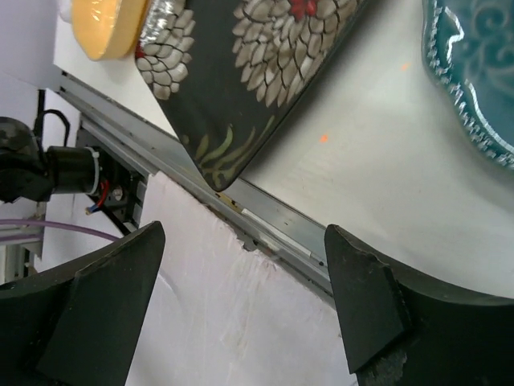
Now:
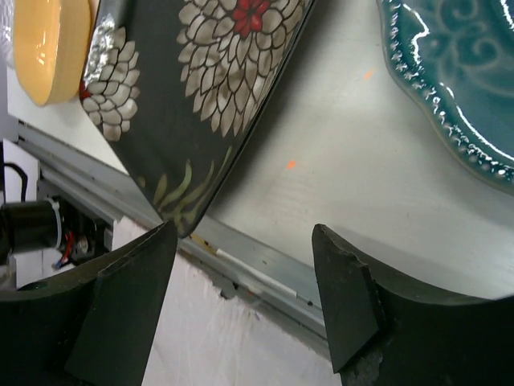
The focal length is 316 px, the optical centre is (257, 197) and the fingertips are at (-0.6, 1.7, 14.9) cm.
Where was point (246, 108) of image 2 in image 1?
[291, 84]
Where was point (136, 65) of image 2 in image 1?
[191, 33]
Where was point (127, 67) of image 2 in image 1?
[182, 34]
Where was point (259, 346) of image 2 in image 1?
[272, 293]
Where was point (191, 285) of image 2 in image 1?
[217, 236]
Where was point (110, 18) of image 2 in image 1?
out of view
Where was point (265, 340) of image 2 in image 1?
[278, 288]
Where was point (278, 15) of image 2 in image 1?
[332, 4]
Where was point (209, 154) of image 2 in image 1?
[251, 121]
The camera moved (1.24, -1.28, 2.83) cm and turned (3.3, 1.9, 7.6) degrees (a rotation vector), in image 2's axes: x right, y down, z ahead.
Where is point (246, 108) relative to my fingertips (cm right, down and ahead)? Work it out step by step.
Same point in image 1: (291, 84)
Lens distortion: small
Corrected for the turn = (291, 84) rotated by (-3.3, -1.9, -7.6) degrees = (266, 102)
Shift in x = 266 - 246 = 20 px
Pixels from centre = 266 - 257 = 9 px
Depth = (focal length * move right - pixels from centre * move ahead) / shift = (316 * 1.24 - 9 * 2.83) / 20 = (391.84 - 25.47) / 20 = 366.37 / 20 = 18.3 cm
Right of the camera = (x - centre x) * depth / focal length = (246 - 257) * 18.3 / 316 = -0.6 cm
Down from the camera = (y - centre y) * depth / focal length = (108 - 197) * 18.3 / 316 = -5.2 cm
Offset = (right, down, depth) - fingertips = (-0.6, -5.2, 18.3) - (-0.6, 1.7, 14.9) = (0.0, -6.9, 3.4) cm
Between the fingers? no
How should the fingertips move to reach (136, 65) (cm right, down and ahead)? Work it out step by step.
Same point in image 1: (191, 33)
Lens distortion: small
Corrected for the turn = (191, 33) rotated by (-3.3, -1.9, -7.6) degrees = (162, 65)
Shift in x = 162 - 136 = 26 px
Pixels from centre = 162 - 257 = -95 px
Depth = (focal length * move right - pixels from centre * move ahead) / shift = (316 * 1.24 - (-95) * 2.83) / 26 = (391.84 - (-268.85)) / 26 = 660.69 / 26 = 25.4 cm
Right of the camera ≈ -9.9 cm
Down from the camera ≈ -10.8 cm
Offset = (right, down, depth) - fingertips = (-9.9, -10.8, 25.4) - (-0.6, 1.7, 14.9) = (-9.3, -12.5, 10.5) cm
Between the fingers? no
